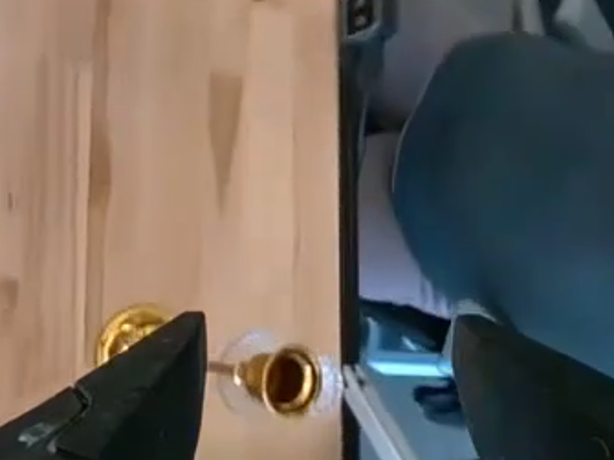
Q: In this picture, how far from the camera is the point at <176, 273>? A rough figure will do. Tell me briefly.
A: 0.45 m, roughly.
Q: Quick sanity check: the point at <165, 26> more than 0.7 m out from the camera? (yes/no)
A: No
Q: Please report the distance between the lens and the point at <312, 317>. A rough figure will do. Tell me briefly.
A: That's 0.52 m.
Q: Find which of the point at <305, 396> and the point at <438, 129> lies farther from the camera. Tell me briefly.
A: My answer is the point at <438, 129>.
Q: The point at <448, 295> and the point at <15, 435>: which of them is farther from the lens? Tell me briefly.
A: Looks like the point at <448, 295>.
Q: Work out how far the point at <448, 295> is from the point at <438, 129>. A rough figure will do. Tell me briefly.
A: Estimated: 0.24 m.
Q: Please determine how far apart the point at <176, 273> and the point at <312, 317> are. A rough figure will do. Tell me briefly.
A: Around 0.13 m, point to point.
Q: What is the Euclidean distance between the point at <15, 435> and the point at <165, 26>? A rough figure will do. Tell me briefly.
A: Roughly 0.45 m in a straight line.
